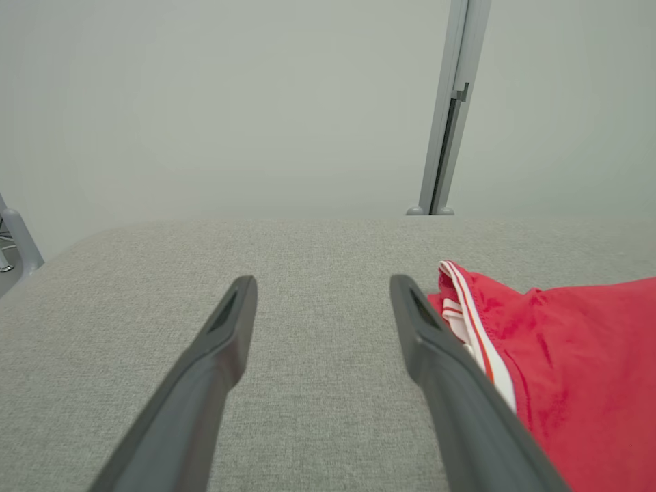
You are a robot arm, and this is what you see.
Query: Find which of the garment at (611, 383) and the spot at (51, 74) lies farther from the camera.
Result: the spot at (51, 74)
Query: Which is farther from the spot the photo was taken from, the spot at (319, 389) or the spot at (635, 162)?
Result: the spot at (635, 162)
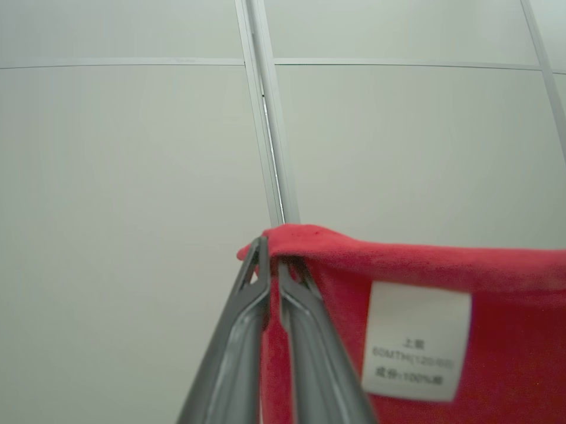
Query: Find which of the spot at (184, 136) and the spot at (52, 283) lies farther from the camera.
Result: the spot at (184, 136)
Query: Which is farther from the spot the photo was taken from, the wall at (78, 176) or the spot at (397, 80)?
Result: the spot at (397, 80)
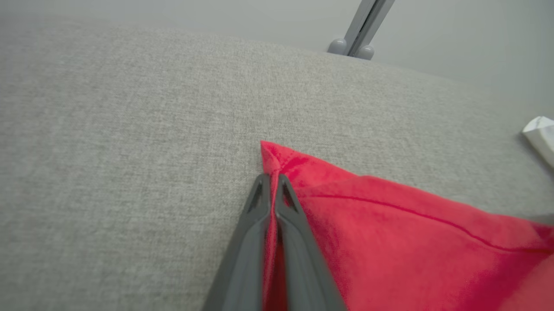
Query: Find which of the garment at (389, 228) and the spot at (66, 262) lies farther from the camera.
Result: the garment at (389, 228)
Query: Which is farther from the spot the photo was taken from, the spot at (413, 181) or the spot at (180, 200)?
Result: the spot at (413, 181)
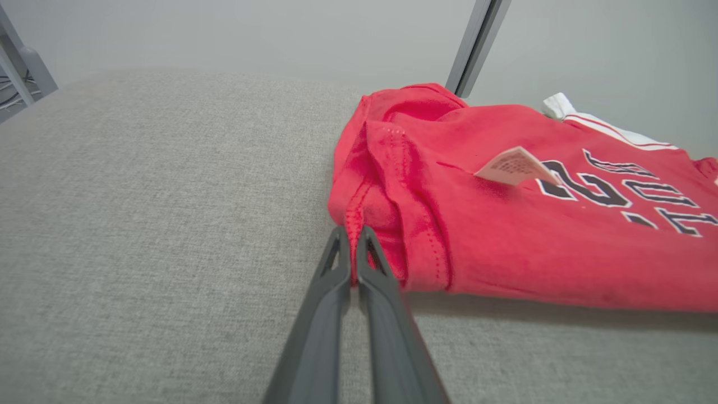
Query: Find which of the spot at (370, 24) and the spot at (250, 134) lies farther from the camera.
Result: the spot at (370, 24)
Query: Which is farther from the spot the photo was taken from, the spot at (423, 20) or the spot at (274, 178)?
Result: the spot at (423, 20)
